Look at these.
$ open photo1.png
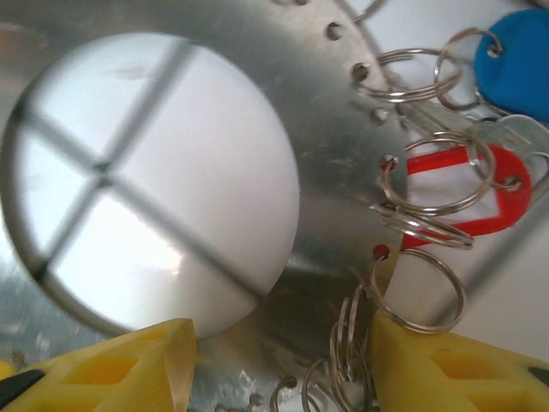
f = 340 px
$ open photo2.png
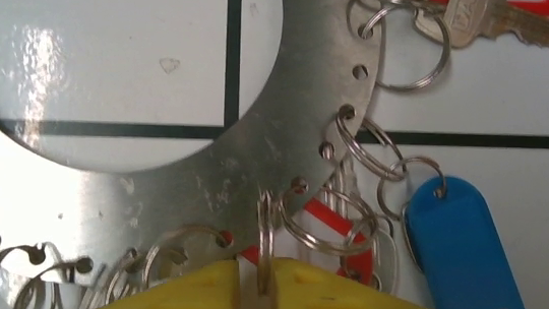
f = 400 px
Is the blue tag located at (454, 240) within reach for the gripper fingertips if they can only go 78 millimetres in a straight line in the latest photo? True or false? true
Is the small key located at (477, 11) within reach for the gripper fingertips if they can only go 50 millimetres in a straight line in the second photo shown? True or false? false
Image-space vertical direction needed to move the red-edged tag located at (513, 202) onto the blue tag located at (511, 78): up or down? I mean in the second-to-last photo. up
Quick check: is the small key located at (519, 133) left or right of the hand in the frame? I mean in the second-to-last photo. right
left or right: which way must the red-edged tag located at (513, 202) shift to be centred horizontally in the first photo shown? left
